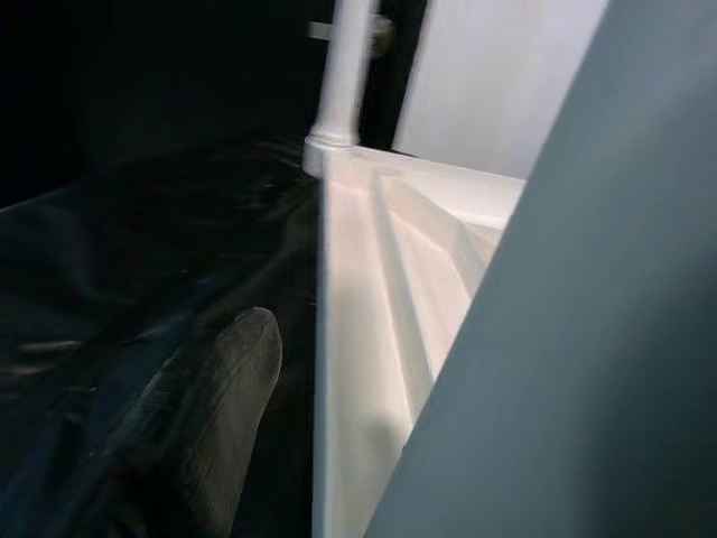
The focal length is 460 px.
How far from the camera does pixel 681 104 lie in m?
0.064

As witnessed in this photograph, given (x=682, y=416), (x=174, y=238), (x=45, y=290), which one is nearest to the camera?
(x=682, y=416)

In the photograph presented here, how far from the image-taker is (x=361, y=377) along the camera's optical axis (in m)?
0.195

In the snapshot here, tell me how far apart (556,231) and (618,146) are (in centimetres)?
1.6

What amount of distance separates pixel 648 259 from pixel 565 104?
0.123 ft

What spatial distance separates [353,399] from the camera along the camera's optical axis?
0.180m

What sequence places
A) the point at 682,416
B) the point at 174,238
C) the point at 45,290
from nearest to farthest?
1. the point at 682,416
2. the point at 45,290
3. the point at 174,238

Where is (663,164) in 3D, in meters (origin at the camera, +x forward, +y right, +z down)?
(0.067, 0.043, -0.015)

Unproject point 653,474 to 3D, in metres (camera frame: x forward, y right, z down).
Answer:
(0.063, 0.040, 0.029)

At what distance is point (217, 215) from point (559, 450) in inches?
11.94

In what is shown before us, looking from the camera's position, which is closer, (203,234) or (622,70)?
(622,70)

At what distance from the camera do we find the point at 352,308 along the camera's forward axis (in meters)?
0.237

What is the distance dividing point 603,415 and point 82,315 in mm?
229

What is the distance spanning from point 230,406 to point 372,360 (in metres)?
0.139

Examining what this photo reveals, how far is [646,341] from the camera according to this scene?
0.222ft

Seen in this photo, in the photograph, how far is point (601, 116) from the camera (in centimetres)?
7.2

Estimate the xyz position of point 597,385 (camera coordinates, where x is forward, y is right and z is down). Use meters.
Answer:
(0.068, 0.035, 0.018)

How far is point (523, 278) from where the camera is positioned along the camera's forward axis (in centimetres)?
7.9

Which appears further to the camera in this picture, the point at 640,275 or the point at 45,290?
the point at 45,290

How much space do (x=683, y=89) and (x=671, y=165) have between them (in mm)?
14

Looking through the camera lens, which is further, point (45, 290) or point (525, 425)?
point (45, 290)

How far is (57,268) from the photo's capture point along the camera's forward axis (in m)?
0.242

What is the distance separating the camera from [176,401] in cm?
7.1
